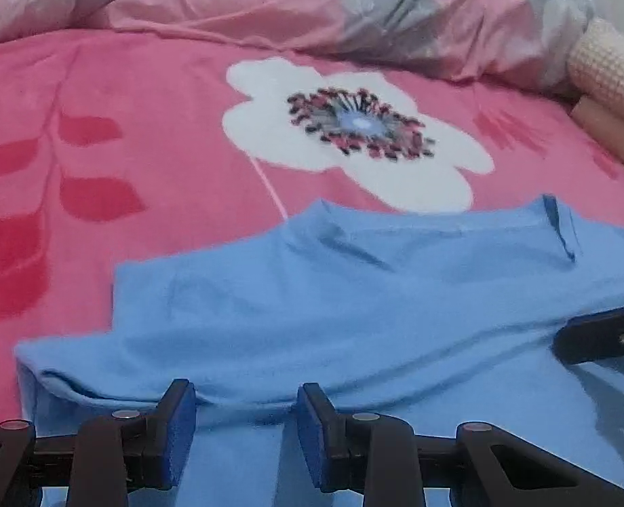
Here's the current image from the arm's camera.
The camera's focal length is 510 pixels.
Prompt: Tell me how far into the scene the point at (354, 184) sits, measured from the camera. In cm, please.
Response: 33.7 cm.

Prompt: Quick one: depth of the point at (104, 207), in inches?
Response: 10.2 in.

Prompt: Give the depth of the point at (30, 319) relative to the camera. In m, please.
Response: 0.182 m.

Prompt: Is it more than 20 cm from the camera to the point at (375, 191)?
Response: Yes.

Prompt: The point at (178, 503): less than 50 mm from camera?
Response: No.

